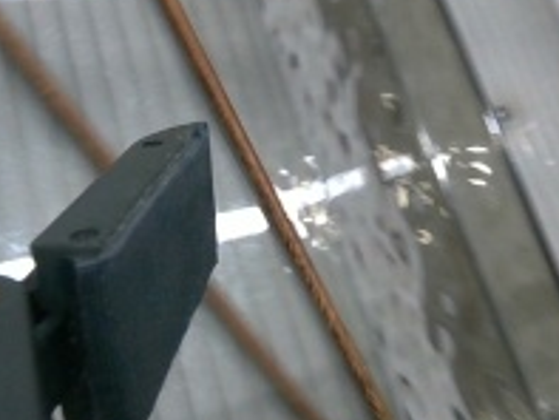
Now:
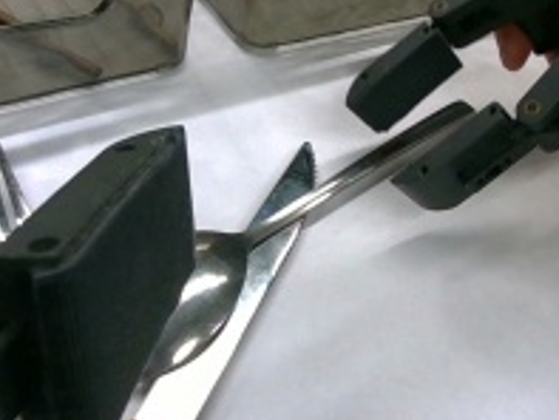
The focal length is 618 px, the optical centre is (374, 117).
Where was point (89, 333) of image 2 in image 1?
on the gripper
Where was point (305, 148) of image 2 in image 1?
out of view
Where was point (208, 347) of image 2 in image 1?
out of view
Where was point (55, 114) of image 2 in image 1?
out of view
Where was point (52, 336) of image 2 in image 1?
on the gripper
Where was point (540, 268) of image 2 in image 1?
out of view
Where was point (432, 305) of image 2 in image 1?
out of view
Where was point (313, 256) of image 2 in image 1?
out of view
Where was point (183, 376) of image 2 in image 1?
out of view
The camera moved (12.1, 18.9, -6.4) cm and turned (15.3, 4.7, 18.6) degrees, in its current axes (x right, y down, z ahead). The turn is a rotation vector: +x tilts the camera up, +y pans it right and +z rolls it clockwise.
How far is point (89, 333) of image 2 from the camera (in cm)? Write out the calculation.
In image 1: it moves with the camera, so can't triangulate
Depth ≈ 6.5 cm
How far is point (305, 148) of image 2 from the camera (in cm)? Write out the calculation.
In image 1: out of view, so can't triangulate
Depth ≈ 21.9 cm
